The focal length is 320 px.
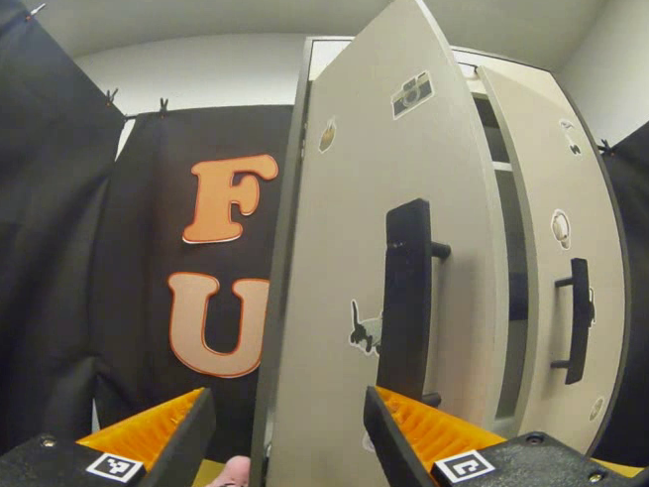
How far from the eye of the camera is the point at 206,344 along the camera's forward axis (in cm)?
78.7

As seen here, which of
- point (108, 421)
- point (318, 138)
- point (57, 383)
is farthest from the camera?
point (108, 421)

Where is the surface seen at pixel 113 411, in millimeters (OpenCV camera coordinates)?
(-629, 597, 683)

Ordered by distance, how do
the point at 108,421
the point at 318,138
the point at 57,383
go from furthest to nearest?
the point at 108,421
the point at 57,383
the point at 318,138

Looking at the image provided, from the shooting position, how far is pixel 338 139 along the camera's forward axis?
0.35 meters

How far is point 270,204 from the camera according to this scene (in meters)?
0.84

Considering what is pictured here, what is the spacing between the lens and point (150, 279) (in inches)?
32.10

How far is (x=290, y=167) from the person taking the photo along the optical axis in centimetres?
40.1

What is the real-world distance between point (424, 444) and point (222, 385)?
2.730ft

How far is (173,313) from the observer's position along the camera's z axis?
80.0 cm

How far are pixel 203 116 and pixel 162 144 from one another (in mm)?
170

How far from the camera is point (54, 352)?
0.55 metres

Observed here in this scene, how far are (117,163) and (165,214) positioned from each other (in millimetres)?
294

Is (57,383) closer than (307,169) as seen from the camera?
No

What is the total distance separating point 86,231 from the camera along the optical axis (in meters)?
0.71

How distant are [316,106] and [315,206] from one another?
183mm

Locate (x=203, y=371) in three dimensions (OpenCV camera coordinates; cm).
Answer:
(-32.9, 41.1, 77.5)

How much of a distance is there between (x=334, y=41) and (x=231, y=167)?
1.698ft

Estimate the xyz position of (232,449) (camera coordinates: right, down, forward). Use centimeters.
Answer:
(-25.2, 69.8, 72.3)

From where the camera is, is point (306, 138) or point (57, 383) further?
point (57, 383)

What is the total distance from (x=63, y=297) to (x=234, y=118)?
78.6 centimetres

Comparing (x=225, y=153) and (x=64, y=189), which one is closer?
(x=64, y=189)

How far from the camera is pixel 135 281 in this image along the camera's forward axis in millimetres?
800
